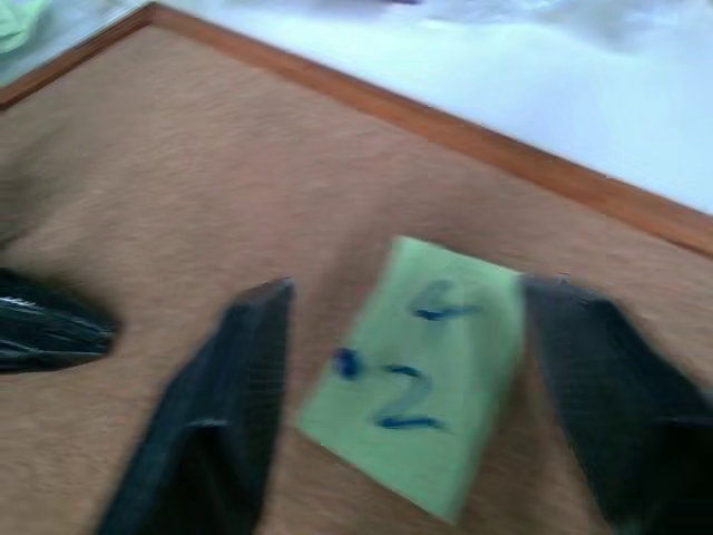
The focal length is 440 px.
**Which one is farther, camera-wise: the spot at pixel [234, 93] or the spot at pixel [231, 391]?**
The spot at pixel [234, 93].

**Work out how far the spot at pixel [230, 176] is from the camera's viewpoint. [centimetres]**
20.5 centimetres.

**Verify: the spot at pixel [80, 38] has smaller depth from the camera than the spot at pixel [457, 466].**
No.

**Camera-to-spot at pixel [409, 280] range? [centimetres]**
16.6 centimetres.

